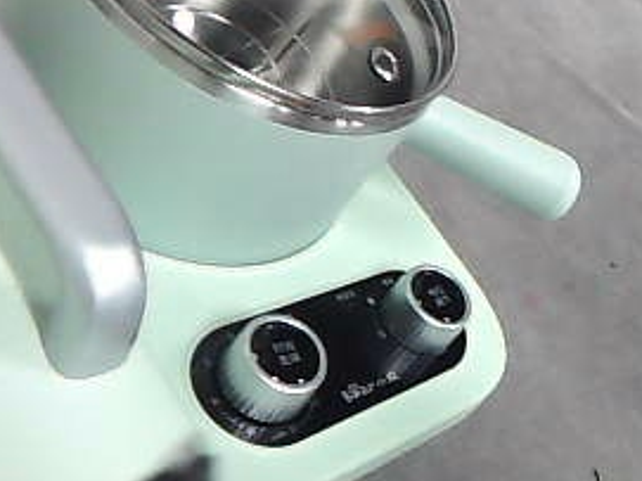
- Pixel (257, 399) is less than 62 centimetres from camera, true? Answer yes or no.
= yes
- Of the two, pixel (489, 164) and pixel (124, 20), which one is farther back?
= pixel (489, 164)
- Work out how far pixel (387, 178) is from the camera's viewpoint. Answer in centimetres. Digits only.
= 50.6
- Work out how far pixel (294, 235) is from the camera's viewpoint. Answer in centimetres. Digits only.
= 42.6
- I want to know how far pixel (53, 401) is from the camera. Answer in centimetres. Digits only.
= 31.5
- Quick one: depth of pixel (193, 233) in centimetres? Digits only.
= 40.2
